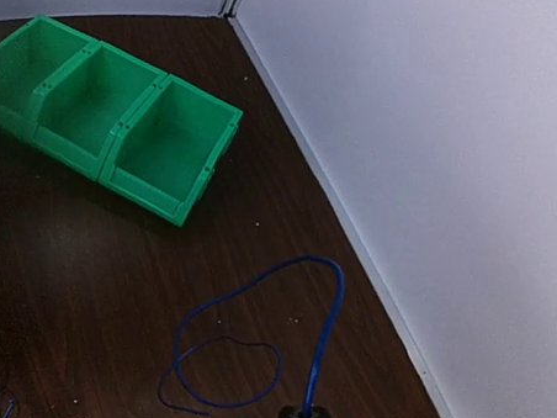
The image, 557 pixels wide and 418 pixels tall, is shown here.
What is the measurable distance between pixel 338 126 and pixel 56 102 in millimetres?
424

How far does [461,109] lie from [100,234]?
0.464 metres

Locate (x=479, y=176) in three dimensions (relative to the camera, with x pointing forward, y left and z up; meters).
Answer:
(0.461, -0.241, 0.038)

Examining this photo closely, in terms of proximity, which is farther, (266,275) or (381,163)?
(381,163)

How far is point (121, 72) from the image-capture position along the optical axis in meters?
0.557

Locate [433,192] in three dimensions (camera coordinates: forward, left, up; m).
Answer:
(0.522, -0.202, 0.021)

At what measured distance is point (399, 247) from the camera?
1.921ft

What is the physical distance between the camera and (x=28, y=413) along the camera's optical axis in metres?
0.337

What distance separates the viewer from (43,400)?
35.1 centimetres

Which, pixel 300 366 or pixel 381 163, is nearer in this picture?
pixel 300 366

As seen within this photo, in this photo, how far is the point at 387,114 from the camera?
0.566m

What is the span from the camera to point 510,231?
1.426ft

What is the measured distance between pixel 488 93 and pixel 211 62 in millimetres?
497

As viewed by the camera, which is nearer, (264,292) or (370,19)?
(264,292)

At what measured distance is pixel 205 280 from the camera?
502mm

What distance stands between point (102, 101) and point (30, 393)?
41.8 cm

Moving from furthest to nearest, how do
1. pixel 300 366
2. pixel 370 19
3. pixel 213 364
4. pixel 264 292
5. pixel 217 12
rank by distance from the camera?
pixel 217 12, pixel 370 19, pixel 264 292, pixel 300 366, pixel 213 364

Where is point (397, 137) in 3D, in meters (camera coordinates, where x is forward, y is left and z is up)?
(0.560, -0.165, 0.099)

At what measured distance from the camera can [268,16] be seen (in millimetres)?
769

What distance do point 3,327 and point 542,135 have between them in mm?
617

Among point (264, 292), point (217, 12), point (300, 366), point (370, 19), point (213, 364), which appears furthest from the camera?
point (217, 12)

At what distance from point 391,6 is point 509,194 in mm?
303

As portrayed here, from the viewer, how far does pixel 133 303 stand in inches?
17.72
